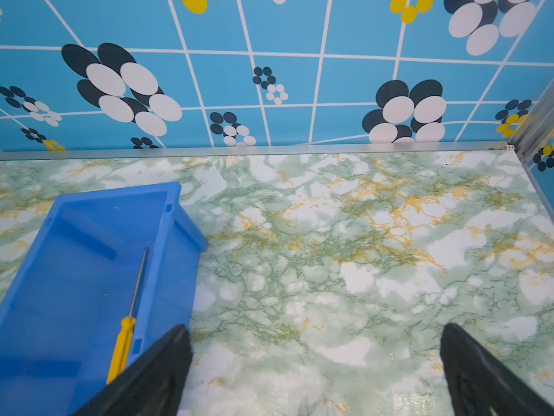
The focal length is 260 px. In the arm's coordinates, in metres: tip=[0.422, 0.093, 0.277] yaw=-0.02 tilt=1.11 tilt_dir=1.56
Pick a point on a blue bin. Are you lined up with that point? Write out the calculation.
Blue bin: pixel (38, 368)
Going straight down, the gripper lands at: (306, 383)
Offset right in the image ≈ -0.282 m
Offset up in the image ≈ 0.008 m
Image right, in the arm's axes = (cos(yaw), sin(yaw)) = (cos(-0.02), sin(-0.02)) = (1.000, -0.020)
Image up, in the arm's axes = (-sin(yaw), cos(yaw)) = (0.020, 1.000)
Move = offset right × image right + offset up × image up = -0.282 × (1.000, -0.020) + 0.008 × (0.020, 1.000) = (-0.282, 0.014) m
Target = tip + move = (0.422, 0.093) + (-0.282, 0.014) = (0.140, 0.107) m
Distance to move = √((-0.282)² + 0.014²) = 0.282 m
Lined up (within 0.02 m)? 0.282 ≥ 0.02, so no
